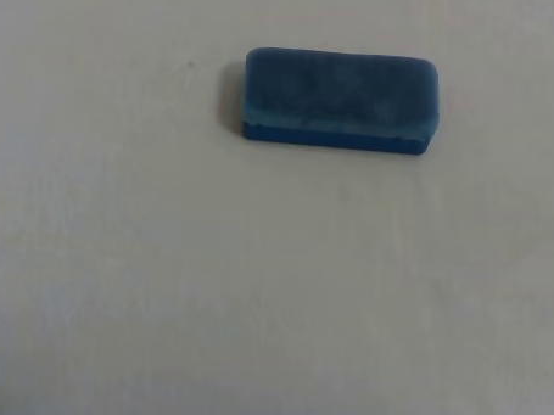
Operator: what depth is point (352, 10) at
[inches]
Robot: 19.7 inches
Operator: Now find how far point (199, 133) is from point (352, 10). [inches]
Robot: 5.7 inches
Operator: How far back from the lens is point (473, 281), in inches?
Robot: 15.6 inches
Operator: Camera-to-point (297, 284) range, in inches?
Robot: 15.4 inches
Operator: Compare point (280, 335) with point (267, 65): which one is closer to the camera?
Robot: point (280, 335)
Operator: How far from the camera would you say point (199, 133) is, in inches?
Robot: 17.3 inches
